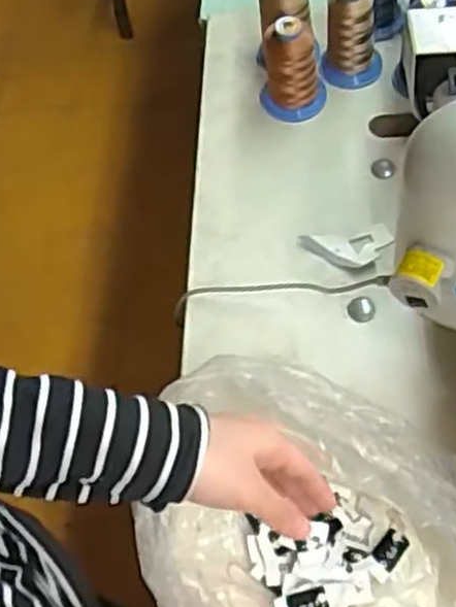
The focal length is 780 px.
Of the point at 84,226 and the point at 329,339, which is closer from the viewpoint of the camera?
the point at 329,339

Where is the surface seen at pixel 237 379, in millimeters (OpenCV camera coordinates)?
(8, 55, 590)

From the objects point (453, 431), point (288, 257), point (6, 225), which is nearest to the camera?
point (453, 431)

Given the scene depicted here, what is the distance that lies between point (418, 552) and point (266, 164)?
38.6cm

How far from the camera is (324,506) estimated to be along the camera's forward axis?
1.663 ft

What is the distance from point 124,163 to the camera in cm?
165.6

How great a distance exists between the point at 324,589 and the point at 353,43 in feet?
1.654

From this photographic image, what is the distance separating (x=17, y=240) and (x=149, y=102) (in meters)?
0.411

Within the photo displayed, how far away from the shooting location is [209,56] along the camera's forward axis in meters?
0.843

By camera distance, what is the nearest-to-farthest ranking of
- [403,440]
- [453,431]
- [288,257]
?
1. [403,440]
2. [453,431]
3. [288,257]

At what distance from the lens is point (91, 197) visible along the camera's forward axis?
162.4 cm

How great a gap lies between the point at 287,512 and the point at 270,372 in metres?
0.152

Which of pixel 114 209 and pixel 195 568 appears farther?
pixel 114 209

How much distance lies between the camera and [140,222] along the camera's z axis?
1.600m

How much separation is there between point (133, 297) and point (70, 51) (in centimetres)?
59.5

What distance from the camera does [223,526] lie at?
614 mm

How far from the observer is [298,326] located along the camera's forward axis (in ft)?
2.313

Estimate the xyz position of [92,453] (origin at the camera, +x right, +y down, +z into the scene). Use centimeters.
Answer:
(-7.1, 7.8, 43.6)

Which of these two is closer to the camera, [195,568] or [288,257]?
[195,568]

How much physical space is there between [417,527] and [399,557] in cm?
2.6

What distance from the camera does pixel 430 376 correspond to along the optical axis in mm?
657

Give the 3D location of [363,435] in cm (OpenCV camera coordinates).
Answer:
(10.0, 9.6, 58.1)

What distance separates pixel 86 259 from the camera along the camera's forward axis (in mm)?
1617
